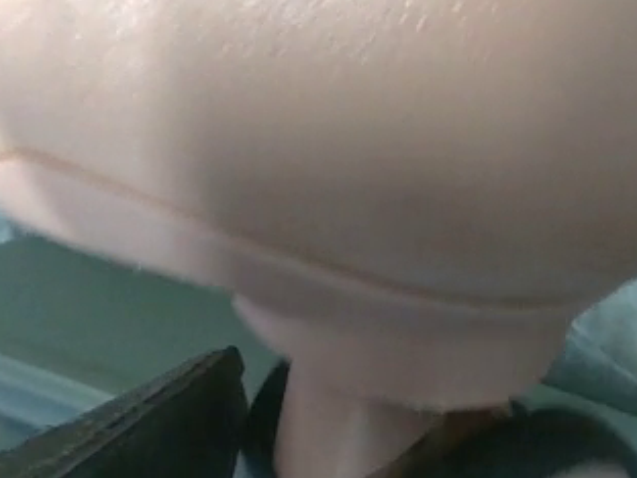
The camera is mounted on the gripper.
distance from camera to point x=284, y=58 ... 3.2 inches.
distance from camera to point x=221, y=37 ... 3.2 inches.
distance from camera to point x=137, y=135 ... 3.6 inches.
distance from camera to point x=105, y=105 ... 3.6 inches.
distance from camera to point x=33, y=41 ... 3.5 inches.
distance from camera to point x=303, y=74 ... 3.2 inches.
